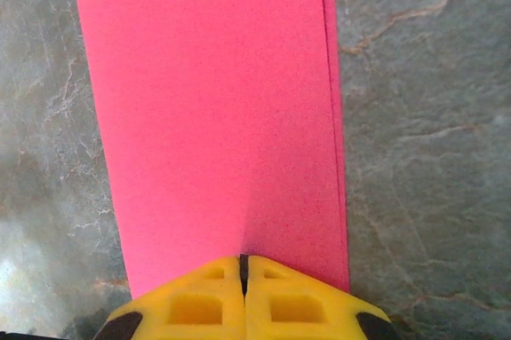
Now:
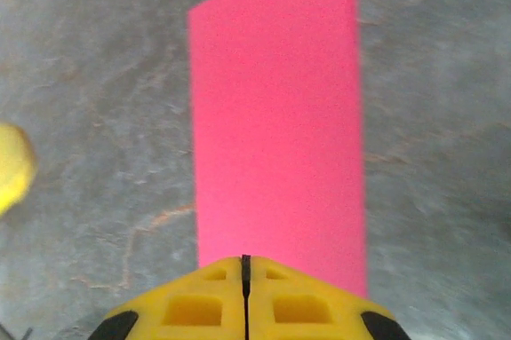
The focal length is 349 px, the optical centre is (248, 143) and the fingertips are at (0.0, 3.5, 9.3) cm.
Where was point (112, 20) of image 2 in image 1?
[9, 14]
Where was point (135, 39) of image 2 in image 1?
[35, 43]
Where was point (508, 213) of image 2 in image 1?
out of view
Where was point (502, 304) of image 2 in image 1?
out of view
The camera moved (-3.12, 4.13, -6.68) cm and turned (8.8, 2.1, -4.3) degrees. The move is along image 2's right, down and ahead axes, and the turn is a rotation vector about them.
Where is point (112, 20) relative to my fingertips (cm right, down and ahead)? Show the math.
Same point in image 1: (9, 14)
Lens distortion: small
With the camera's turn undone = (9, 14) rotated by (-8.8, -2.1, 4.3) degrees = (10, 52)
Disparity in x = 10 - 112 = -102 px
Pixels from centre = 10 - 248 = -238 px
Depth = (focal length * move right - pixels from centre * move ahead) / disparity = (349 * (-3.12) - (-238) * (-6.68)) / (-102) = (-1088.88 - 1589.84) / (-102) = -2678.72 / (-102) = 26.3 cm
Right of the camera: about -10.4 cm
Down from the camera: about -9.4 cm
From the fingertips = (right, down, depth) - fingertips = (-10.4, -9.4, 26.3) - (0.0, 3.5, 9.3) = (-10.4, -12.9, 17.0) cm
Would the fingertips close on that exact spot? no
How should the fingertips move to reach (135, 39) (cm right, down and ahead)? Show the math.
Same point in image 1: (35, 43)
Lens distortion: small
With the camera's turn undone = (35, 43) rotated by (-8.8, -2.1, 4.3) degrees = (31, 82)
Disparity in x = 31 - 135 = -104 px
Pixels from centre = 31 - 248 = -217 px
Depth = (focal length * move right - pixels from centre * move ahead) / disparity = (349 * (-3.12) - (-217) * (-6.68)) / (-104) = (-1088.88 - 1449.56) / (-104) = -2538.44 / (-104) = 24.4 cm
Right of the camera = (x - centre x) * depth / focal length = (135 - 248) * 24.4 / 349 = -7.9 cm
Down from the camera = (y - centre y) * depth / focal length = (39 - 143) * 24.4 / 349 = -7.3 cm
From the fingertips = (right, down, depth) - fingertips = (-7.9, -7.3, 24.4) - (0.0, 3.5, 9.3) = (-7.9, -10.8, 15.1) cm
Would the fingertips close on that exact spot? no
